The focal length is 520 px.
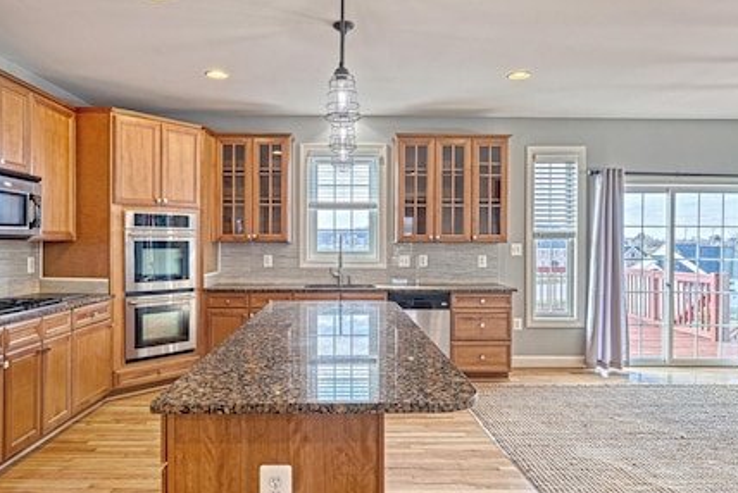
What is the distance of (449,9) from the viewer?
2.84 metres

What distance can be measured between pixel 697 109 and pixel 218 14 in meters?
4.48

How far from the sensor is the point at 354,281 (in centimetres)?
519

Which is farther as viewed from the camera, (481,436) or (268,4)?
(481,436)

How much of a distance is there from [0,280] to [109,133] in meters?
1.31

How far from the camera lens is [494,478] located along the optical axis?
284 centimetres

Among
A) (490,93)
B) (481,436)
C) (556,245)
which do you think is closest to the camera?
(481,436)

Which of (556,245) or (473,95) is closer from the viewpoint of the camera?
(473,95)

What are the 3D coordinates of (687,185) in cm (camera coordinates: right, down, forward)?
(324, -62, 544)

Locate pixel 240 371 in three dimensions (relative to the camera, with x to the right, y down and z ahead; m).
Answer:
(-0.39, 0.38, 1.53)

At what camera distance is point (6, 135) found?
10.2 feet

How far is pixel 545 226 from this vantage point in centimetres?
538

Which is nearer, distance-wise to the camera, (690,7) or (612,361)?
(690,7)

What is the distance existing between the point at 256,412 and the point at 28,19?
292 centimetres

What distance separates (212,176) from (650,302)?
460cm

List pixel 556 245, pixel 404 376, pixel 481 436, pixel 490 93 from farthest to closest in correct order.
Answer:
pixel 556 245 → pixel 490 93 → pixel 481 436 → pixel 404 376

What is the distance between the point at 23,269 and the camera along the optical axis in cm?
370

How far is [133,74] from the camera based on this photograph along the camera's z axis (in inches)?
153

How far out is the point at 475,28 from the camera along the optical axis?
3107 millimetres

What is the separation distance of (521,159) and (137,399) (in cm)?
422

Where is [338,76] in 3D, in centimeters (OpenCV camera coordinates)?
(-13, -74, 224)

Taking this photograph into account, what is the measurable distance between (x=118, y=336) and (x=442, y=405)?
11.2ft

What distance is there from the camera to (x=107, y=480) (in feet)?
8.85
